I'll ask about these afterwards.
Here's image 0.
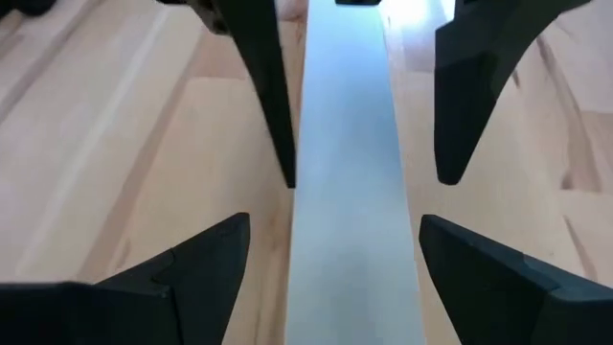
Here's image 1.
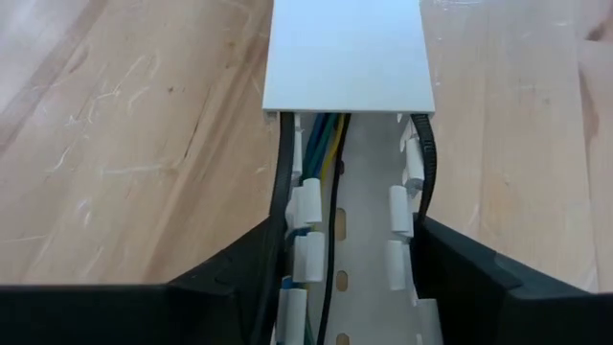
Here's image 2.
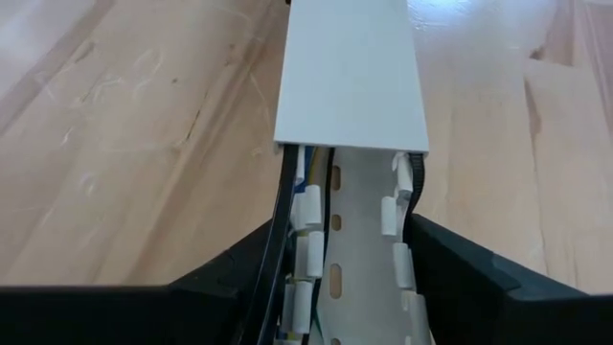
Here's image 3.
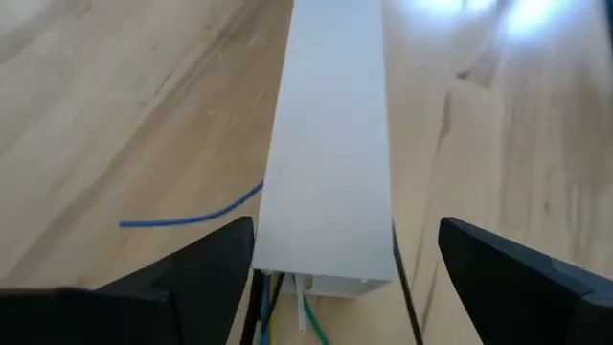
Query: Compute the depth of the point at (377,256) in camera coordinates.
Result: About 10.9cm
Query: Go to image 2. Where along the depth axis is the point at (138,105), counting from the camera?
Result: About 17.2cm
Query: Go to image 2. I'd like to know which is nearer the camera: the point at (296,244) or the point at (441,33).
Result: The point at (296,244)
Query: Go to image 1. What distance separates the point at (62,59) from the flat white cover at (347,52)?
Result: About 17.1cm
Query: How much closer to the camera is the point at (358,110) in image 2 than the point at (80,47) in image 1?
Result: 7.5cm
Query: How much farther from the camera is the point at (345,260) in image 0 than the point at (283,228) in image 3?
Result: 2.1cm
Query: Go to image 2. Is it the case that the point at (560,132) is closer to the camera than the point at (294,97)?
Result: No
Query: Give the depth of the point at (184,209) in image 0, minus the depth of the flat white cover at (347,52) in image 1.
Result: 9.2cm
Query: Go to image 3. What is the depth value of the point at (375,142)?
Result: About 13.1cm
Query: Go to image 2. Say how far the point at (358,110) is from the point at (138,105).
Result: About 13.2cm
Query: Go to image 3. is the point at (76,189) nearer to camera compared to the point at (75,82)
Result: Yes
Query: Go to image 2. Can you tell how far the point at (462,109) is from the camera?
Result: About 18.7cm
